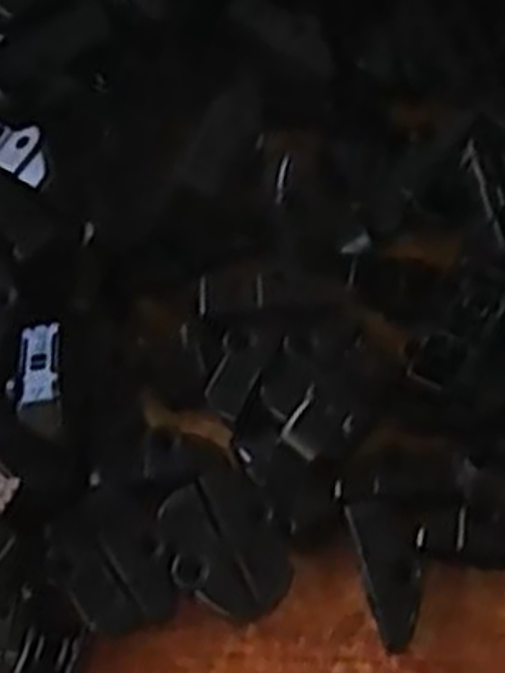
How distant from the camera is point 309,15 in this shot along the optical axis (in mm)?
407

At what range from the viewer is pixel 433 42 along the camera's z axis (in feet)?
1.335

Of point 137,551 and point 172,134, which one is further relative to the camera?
point 172,134

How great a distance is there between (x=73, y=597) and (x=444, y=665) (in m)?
0.118

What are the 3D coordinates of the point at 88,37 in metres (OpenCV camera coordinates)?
(-0.061, -0.111, 0.400)

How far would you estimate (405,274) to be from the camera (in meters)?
0.383

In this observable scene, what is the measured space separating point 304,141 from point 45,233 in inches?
4.09

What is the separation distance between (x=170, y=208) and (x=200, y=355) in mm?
60

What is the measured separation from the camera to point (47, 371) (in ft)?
1.182

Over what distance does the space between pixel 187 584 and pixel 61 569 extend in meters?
0.040

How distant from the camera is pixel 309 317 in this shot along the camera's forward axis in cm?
37.8

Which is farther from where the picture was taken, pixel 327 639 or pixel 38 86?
pixel 38 86

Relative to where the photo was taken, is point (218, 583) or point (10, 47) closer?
point (218, 583)

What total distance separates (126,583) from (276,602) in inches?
1.92

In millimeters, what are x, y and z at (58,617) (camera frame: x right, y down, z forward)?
(-60, 87, 344)

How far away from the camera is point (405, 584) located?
337 millimetres

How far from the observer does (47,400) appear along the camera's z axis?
360 mm

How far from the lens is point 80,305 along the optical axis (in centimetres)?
38.0

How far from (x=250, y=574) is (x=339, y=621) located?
35 millimetres

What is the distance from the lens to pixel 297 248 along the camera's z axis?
15.19 inches

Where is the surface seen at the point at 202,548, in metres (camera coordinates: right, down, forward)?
(-0.016, 0.067, 0.347)
